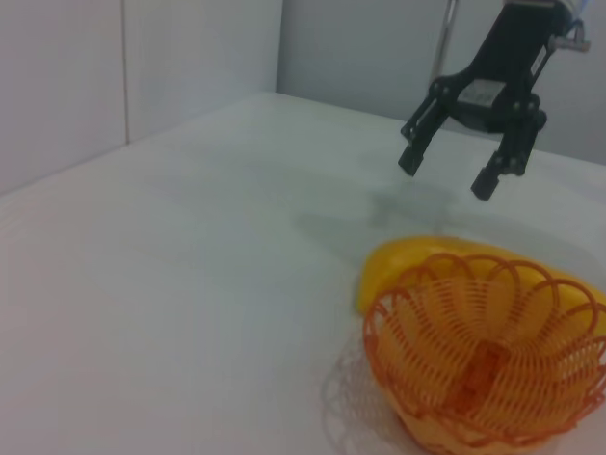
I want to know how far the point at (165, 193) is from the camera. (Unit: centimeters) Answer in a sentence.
The depth is 60.0 cm.
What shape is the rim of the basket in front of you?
The rim is round, with a scalloped edge of loops.
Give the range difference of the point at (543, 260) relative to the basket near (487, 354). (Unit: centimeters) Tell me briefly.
Close to 18.8 cm.
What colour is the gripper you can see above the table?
The gripper is black.
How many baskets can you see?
One basket.
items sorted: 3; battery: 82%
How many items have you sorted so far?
I have sorted 3 items so far.
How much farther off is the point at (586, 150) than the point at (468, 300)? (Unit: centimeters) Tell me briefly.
50.8 cm behind.
